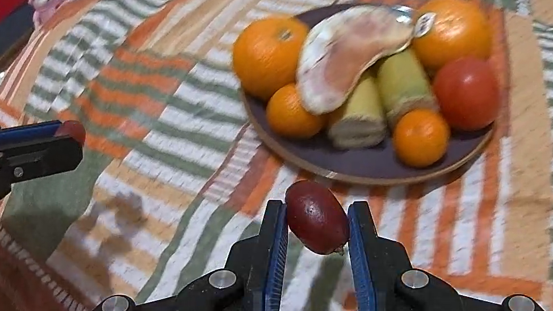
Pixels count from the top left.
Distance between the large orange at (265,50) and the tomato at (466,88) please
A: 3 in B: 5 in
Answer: B
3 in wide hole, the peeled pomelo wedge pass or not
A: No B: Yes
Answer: B
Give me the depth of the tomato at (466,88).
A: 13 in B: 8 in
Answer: B
